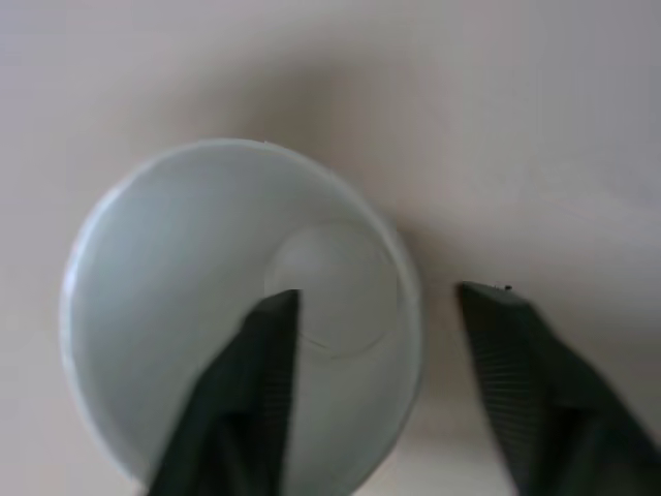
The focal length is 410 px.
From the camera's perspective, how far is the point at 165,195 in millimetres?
96

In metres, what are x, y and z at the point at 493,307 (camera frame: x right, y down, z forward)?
(0.033, 0.012, 0.084)

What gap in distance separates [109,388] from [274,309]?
0.161ft

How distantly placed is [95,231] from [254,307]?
0.05 m

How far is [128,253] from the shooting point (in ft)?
0.32

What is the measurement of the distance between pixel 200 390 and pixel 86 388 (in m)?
0.05

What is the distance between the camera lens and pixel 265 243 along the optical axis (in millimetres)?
137

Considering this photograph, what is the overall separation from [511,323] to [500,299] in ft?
0.03

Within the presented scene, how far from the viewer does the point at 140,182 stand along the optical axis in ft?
0.31

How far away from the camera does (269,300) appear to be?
3.61 inches

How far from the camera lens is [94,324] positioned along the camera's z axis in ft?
0.33

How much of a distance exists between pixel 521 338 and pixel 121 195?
92 mm

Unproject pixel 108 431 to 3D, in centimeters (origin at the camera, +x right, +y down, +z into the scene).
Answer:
(-5.2, 4.3, 9.4)

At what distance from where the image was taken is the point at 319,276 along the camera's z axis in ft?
0.48

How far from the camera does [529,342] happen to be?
7.1 cm

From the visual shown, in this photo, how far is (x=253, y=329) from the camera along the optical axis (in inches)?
3.03

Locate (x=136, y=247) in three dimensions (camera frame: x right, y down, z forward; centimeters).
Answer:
(-4.7, 0.0, 9.8)
